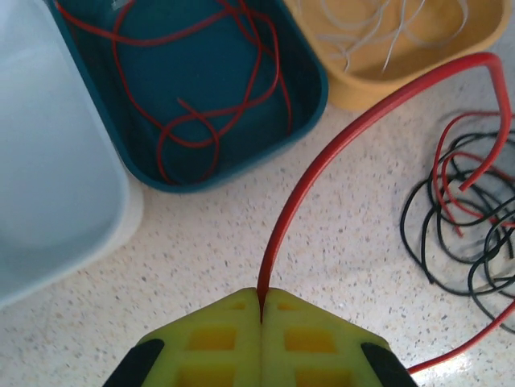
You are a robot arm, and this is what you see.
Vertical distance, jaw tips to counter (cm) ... 18.0
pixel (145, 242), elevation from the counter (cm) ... 0.0
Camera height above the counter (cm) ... 27.8
